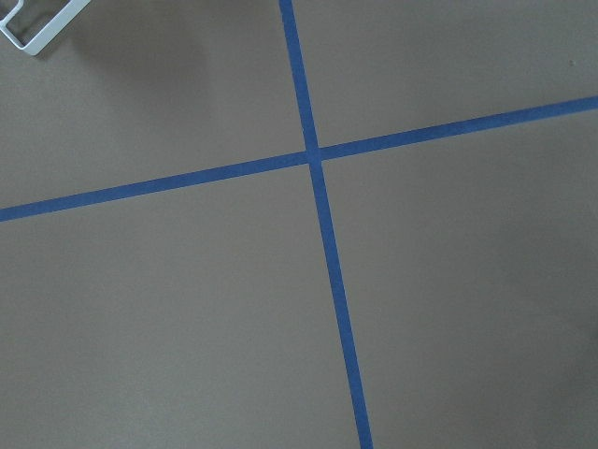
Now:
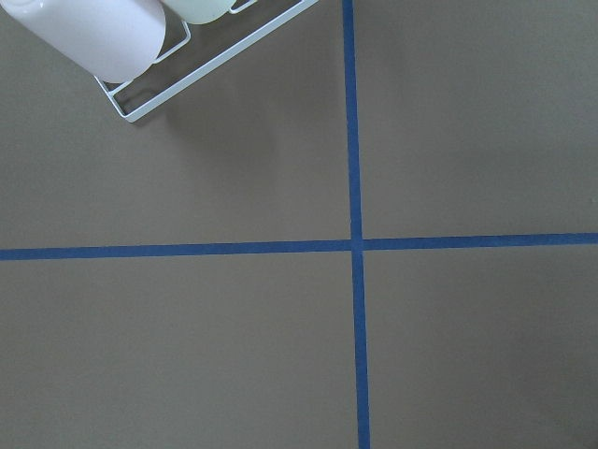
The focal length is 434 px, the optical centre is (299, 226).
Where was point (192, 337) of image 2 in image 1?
[151, 285]
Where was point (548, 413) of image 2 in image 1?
[543, 305]
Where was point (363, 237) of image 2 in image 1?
[320, 145]
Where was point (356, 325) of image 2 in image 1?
[325, 243]
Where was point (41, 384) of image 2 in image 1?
[1, 360]
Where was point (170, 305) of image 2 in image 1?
[120, 255]
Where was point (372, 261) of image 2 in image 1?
[333, 171]
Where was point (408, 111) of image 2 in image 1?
out of view
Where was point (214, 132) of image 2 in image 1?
[130, 50]
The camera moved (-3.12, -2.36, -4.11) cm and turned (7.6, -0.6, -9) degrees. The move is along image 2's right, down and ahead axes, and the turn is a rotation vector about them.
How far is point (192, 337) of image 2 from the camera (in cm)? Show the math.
In image 1: (151, 285)
Lens distortion: small
Corrected for the turn = (151, 285) rotated by (-7.6, 0.6, 9) degrees = (140, 320)
Parallax in x = 140 - 192 = -52 px
Pixels from centre = 140 - 299 = -159 px
Depth = (focal length * move right - pixels from centre * move ahead) / parallax = (434 * (-3.12) - (-159) * (-4.11)) / (-52) = (-1354.08 - 653.49) / (-52) = -2007.57 / (-52) = 38.6 cm
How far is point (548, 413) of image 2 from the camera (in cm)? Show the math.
In image 1: (543, 305)
Lens distortion: small
Corrected for the turn = (543, 305) rotated by (-7.6, 0.6, 9) degrees = (538, 407)
Parallax in x = 538 - 548 = -10 px
Pixels from centre = 538 - 299 = 239 px
Depth = (focal length * move right - pixels from centre * move ahead) / parallax = (434 * (-3.12) - 239 * (-4.11)) / (-10) = (-1354.08 - (-982.29)) / (-10) = -371.79 / (-10) = 37.2 cm
